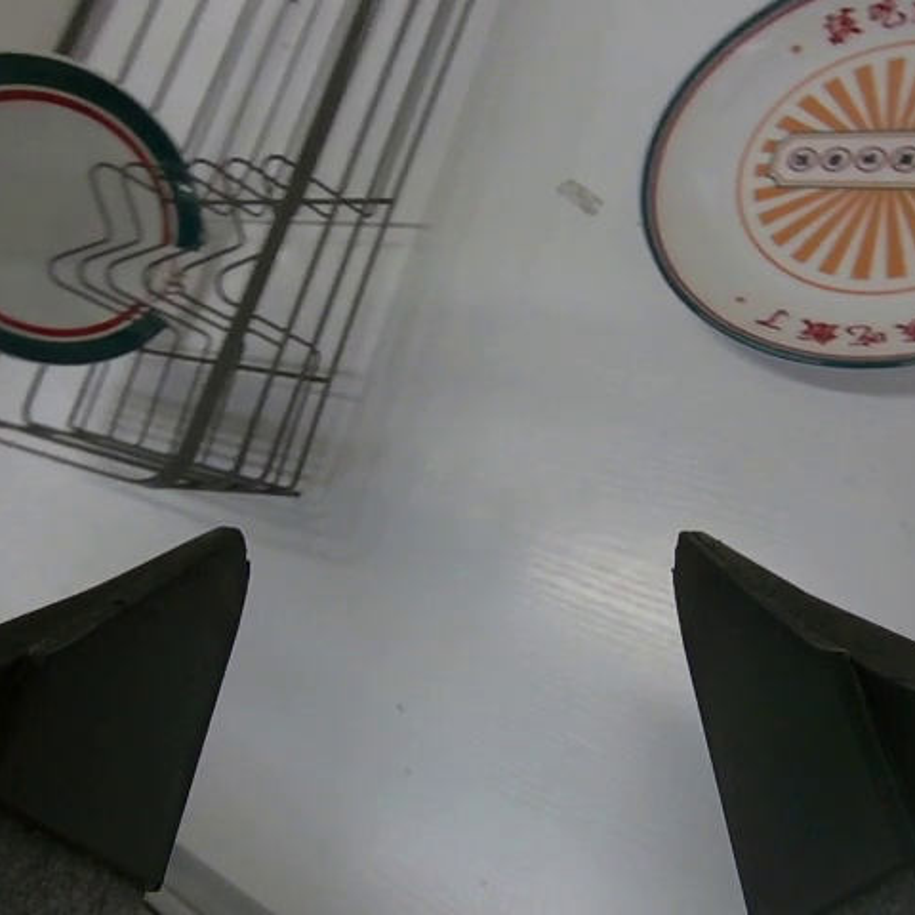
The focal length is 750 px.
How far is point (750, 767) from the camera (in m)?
0.107
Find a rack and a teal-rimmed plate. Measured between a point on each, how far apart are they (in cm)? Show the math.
Rack: pixel (281, 220), depth ≈ 32.6 cm
Teal-rimmed plate: pixel (14, 128), depth ≈ 42.3 cm
Offset across the image ≈ 19.9 cm
Depth offset = 42.3 − 32.6 = 9.7 cm
Total distance = √(offset across the image² + depth offset²) = √(19.9² + 9.7²) = 22.1 cm
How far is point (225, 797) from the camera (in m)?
0.377
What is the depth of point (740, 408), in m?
0.321
